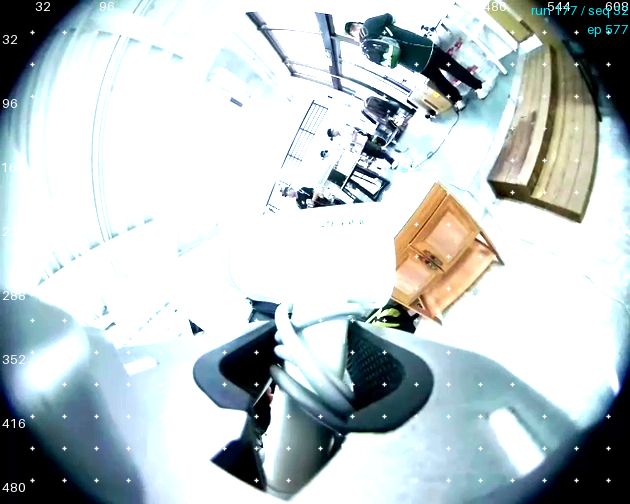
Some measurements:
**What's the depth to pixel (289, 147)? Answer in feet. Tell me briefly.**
Somewhere near 18.9 ft.

